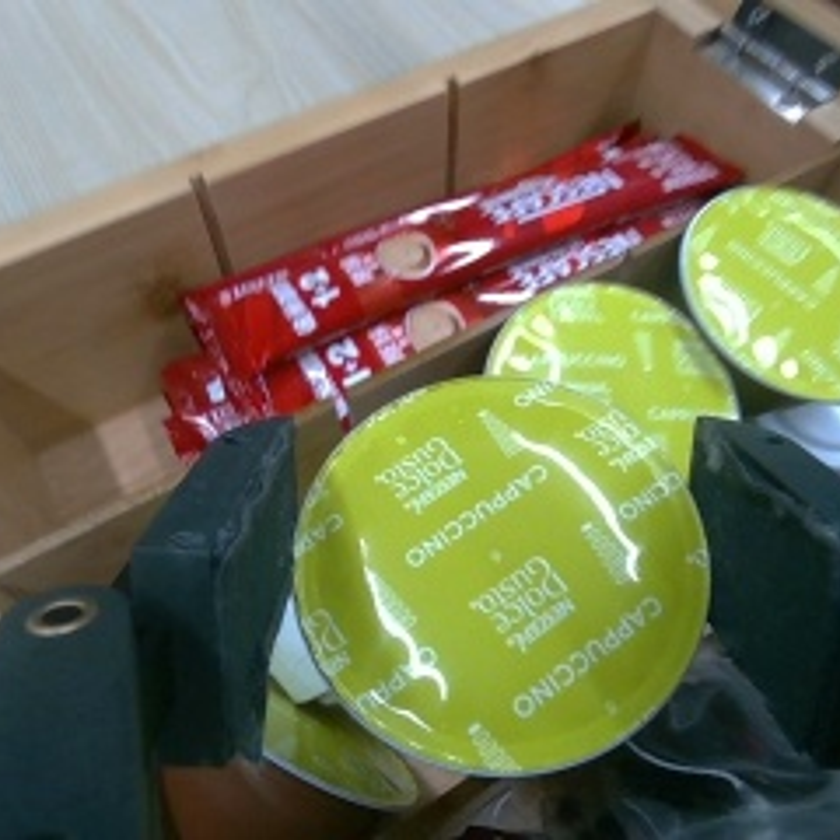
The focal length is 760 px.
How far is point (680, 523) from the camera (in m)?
0.085
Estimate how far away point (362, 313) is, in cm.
17.9
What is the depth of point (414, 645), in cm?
8.1
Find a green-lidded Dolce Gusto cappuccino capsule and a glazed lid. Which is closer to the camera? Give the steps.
Green-lidded Dolce Gusto cappuccino capsule: at (600, 341), depth: about 15.3 cm
Glazed lid: at (502, 579), depth: about 8.3 cm
Comparison: 8.3 < 15.3
Answer: glazed lid
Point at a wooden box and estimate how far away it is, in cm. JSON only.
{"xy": [12, 341], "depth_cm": 18.0}
